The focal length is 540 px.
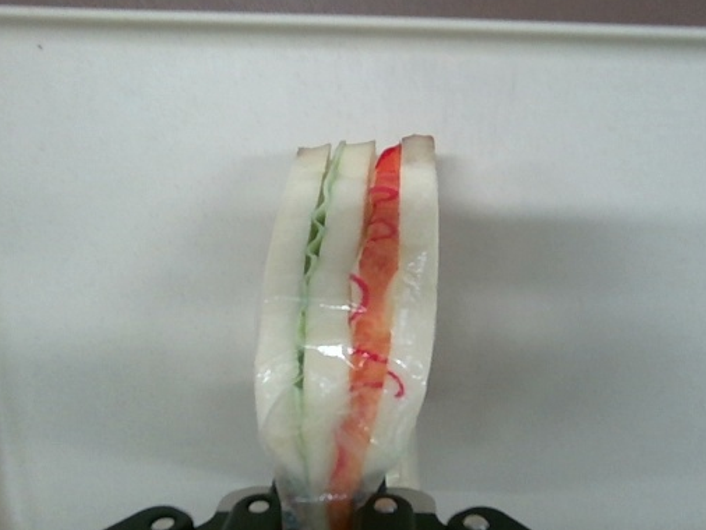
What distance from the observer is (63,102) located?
21.6cm

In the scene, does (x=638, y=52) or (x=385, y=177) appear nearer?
(x=385, y=177)

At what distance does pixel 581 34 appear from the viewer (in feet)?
0.656

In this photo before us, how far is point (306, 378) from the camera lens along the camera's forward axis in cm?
13.6

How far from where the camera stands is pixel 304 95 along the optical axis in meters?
0.211

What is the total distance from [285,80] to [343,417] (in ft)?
0.443

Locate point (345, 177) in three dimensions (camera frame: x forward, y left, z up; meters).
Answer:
(0.171, 0.002, 0.027)

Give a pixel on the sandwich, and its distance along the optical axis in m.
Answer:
(349, 325), 0.141 m

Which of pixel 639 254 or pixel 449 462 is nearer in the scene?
pixel 639 254

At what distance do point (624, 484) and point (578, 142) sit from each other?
16.1 cm

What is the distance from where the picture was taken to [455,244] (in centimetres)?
22.1

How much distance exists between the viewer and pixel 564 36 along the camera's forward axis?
0.201 metres

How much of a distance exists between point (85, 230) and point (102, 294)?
0.091 feet

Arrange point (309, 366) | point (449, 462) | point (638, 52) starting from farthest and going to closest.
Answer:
1. point (449, 462)
2. point (638, 52)
3. point (309, 366)

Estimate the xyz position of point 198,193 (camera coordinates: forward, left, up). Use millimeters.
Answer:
(222, 62, 29)

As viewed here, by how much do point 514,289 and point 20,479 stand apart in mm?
246

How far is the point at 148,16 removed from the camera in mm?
205

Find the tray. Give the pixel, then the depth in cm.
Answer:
[628,229], 21.6 cm

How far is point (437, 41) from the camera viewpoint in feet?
0.667
